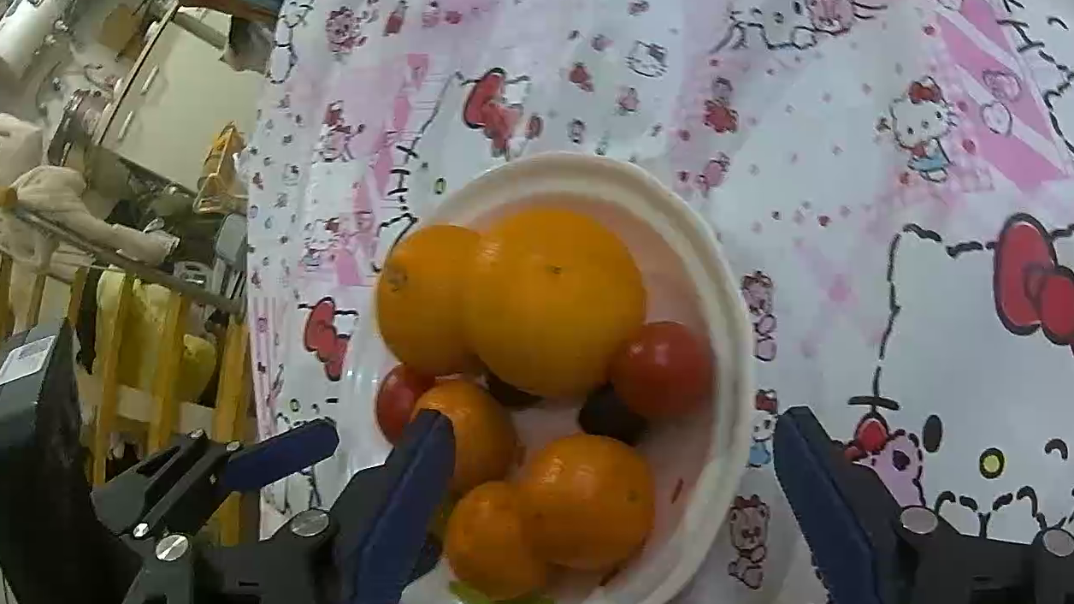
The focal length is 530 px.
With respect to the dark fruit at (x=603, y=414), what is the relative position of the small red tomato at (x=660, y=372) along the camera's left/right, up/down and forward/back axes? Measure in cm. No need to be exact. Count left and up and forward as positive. [-2, +2, -2]
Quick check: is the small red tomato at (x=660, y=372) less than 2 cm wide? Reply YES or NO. NO
